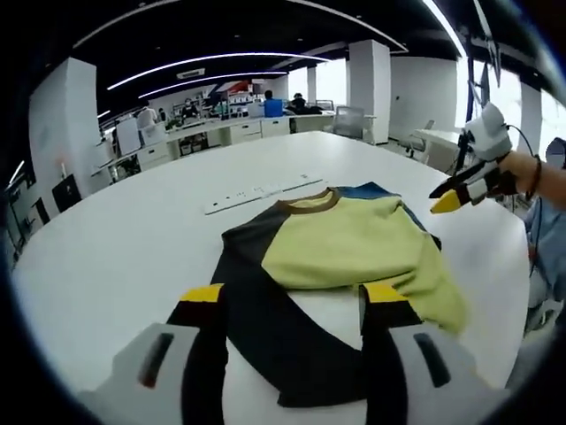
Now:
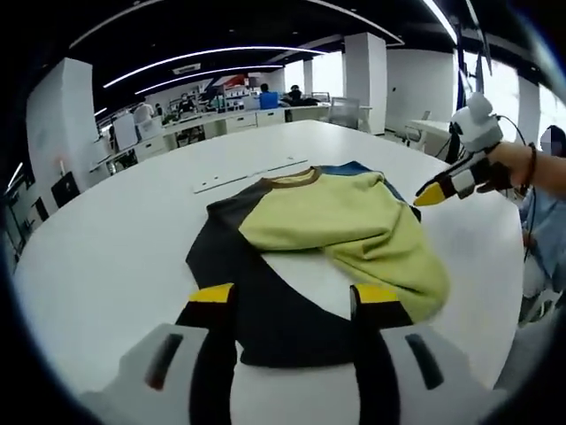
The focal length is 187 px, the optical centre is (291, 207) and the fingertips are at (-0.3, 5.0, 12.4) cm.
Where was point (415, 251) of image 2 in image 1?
[438, 287]
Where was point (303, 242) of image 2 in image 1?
[329, 280]
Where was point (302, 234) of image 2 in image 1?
[327, 270]
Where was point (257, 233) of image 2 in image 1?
[280, 268]
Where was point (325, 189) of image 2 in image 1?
[345, 215]
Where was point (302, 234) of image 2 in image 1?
[326, 270]
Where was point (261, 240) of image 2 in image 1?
[285, 277]
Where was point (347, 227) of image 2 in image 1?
[372, 262]
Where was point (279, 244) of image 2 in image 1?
[305, 283]
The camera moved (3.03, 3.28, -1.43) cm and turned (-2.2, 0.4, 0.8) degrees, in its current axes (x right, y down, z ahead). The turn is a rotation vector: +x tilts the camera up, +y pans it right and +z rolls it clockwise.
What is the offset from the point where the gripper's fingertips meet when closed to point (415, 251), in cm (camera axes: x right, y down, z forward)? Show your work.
Same point in image 1: (438, 287)
Lens distortion: too large to triangulate
Depth ≈ 16.4 cm
Right of the camera ≈ 13.2 cm
Down from the camera ≈ 4.7 cm
Offset = (right, down, depth) − fingertips = (13.2, 4.7, 16.4) − (-0.3, 5.0, 12.4) = (13.5, -0.3, 4.0) cm
Would the fingertips close on that exact spot? no
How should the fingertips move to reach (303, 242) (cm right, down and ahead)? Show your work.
Same point in image 1: (329, 280)
Lens distortion: too large to triangulate
Depth ≈ 20.2 cm
Right of the camera = (x − centre x) × depth ÷ focal length = (303 − 291) × 20.2 ÷ 187 = 1.3 cm
Down from the camera = (y − centre y) × depth ÷ focal length = (242 − 207) × 20.2 ÷ 187 = 3.8 cm
Offset = (right, down, depth) − fingertips = (1.3, 3.8, 20.2) − (-0.3, 5.0, 12.4) = (1.6, -1.2, 7.8) cm
Would the fingertips close on that exact spot? no
